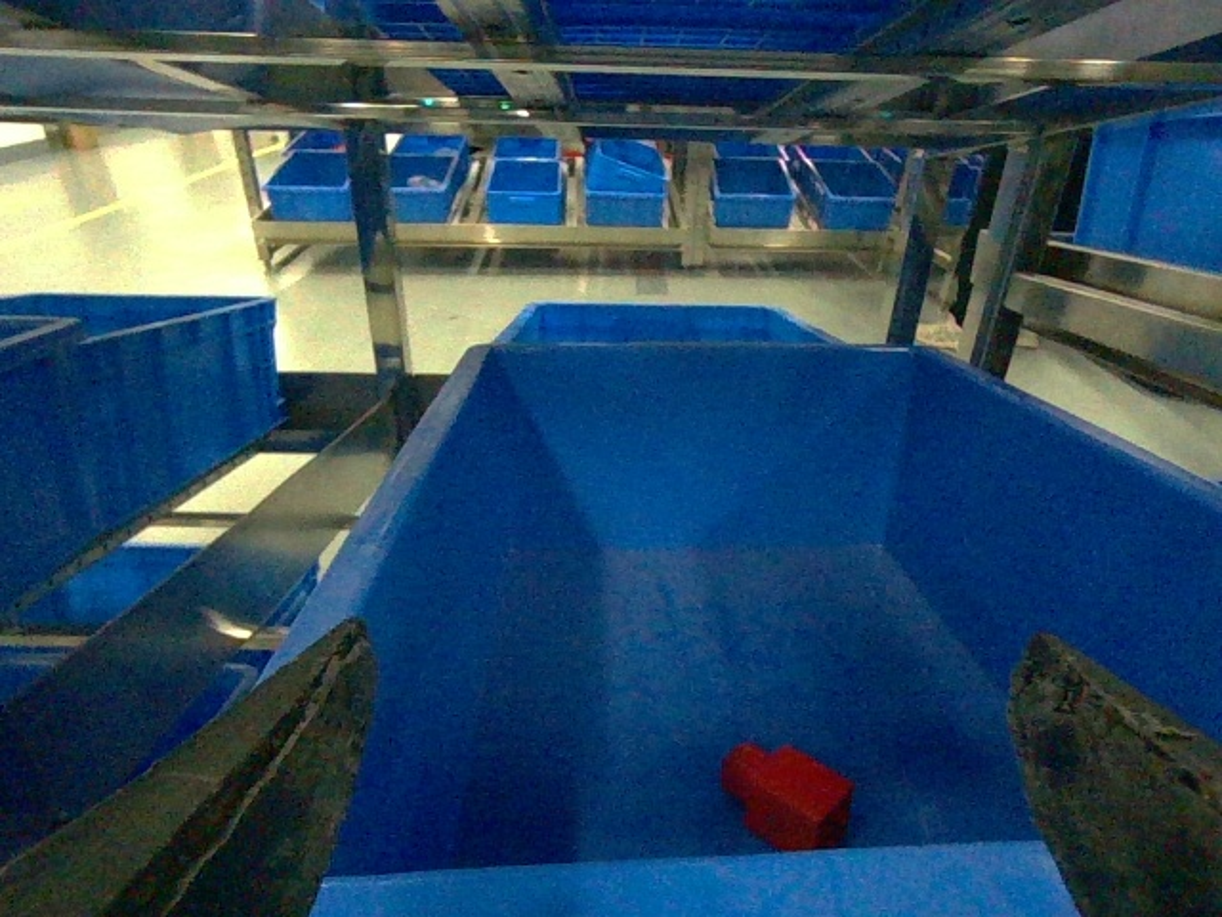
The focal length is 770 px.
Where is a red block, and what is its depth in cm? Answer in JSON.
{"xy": [785, 793], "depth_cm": 34.2}
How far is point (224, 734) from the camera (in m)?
0.07
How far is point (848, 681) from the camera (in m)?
0.47
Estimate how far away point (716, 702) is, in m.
0.46
